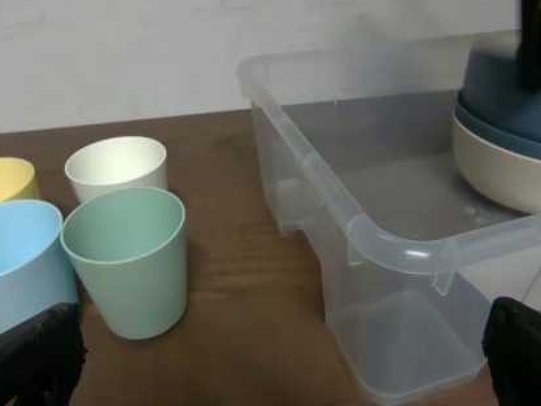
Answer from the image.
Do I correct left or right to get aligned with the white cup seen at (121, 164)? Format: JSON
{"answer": "left"}

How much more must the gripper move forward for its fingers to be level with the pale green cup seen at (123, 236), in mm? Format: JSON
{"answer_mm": 187}

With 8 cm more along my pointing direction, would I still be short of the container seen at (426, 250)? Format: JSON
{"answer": false}

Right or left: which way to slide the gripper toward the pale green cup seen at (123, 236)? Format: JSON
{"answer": "left"}

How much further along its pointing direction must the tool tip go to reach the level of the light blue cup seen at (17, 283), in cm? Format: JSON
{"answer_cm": 11.6}

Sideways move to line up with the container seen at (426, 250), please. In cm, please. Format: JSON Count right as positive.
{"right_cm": 5.9}

